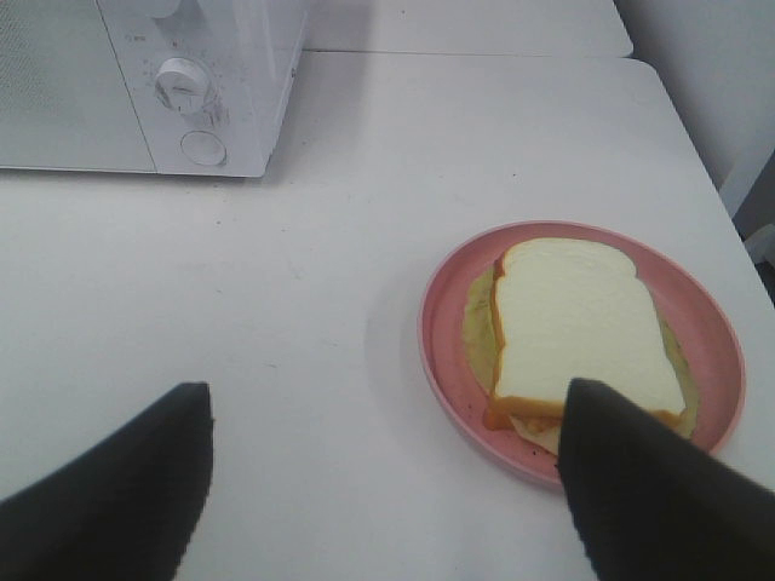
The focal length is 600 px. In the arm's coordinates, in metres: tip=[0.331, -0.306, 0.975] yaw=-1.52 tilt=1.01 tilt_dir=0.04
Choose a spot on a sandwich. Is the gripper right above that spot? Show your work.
Sandwich: at (581, 321)
Going straight down, the gripper lands: below the image
Offset right in the image ≈ 0.130 m
Offset up in the image ≈ 0.152 m
Image right, in the arm's axes = (cos(yaw), sin(yaw)) = (cos(-1.52), sin(-1.52)) = (0.051, -0.999)
Image up, in the arm's axes = (-sin(yaw), cos(yaw)) = (0.999, 0.051)
Move = offset right * image right + offset up * image up = 0.130 * (0.051, -0.999) + 0.152 * (0.999, 0.051) = (0.158, -0.122) m
New position = tip + move = (0.331, -0.306) + (0.158, -0.122) = (0.489, -0.428) m
Distance to move = sqrt(0.158^2 + (-0.122)^2) = 0.200 m
Lined up (within 0.02 m)? 0.200 >= 0.02, so no
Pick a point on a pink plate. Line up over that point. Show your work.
Pink plate: at (441, 333)
Going straight down, the gripper lands: below the image
Offset right in the image ≈ 0.048 m
Offset up in the image ≈ 0.168 m
Image right, in the arm's axes = (cos(yaw), sin(yaw)) = (cos(-1.52), sin(-1.52)) = (0.051, -0.999)
Image up, in the arm's axes = (-sin(yaw), cos(yaw)) = (0.999, 0.051)
Move = offset right * image right + offset up * image up = 0.048 * (0.051, -0.999) + 0.168 * (0.999, 0.051) = (0.170, -0.039) m
New position = tip + move = (0.331, -0.306) + (0.170, -0.039) = (0.501, -0.345) m
Distance to move = sqrt(0.170^2 + (-0.039)^2) = 0.174 m
Lined up before moving (within 0.02 m)? 0.174 >= 0.02, so no
